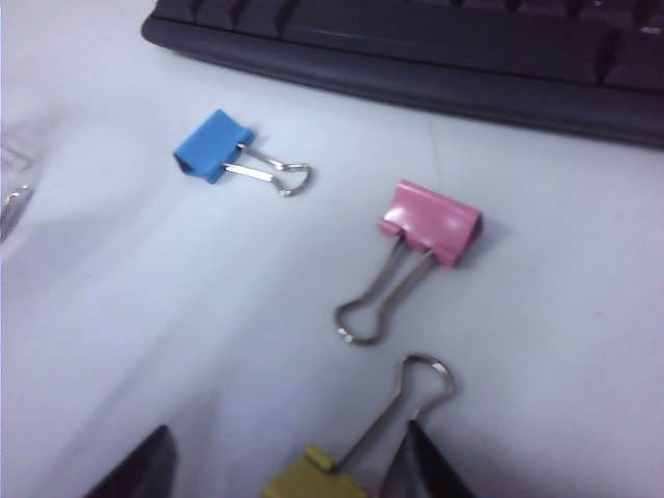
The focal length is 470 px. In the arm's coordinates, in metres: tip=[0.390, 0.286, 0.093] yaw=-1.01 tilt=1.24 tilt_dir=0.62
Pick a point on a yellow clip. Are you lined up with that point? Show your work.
Yellow clip: pixel (309, 477)
Where the gripper would land if lowered vertically: (312, 454)
Error right in the picture ~ 0.000 m
Error up in the picture ~ -0.005 m
Picture right, in the arm's axes = (cos(yaw), sin(yaw)) = (cos(-1.01), sin(-1.01)) = (0.532, -0.847)
Picture up, in the arm's axes = (-sin(yaw), cos(yaw)) = (0.847, 0.532)
Move = error right * picture right + error up * picture up = 0.000 * (0.532, -0.847) + (-0.005) * (0.847, 0.532) = (-0.004, -0.003) m
New position = tip + move = (0.390, 0.286) + (-0.004, -0.003) = (0.386, 0.283) m
Length of the move = sqrt((-0.004)**2 + (-0.003)**2) = 0.005 m
Lined up (within 0.02 m)? 0.005 < 0.02, so yes
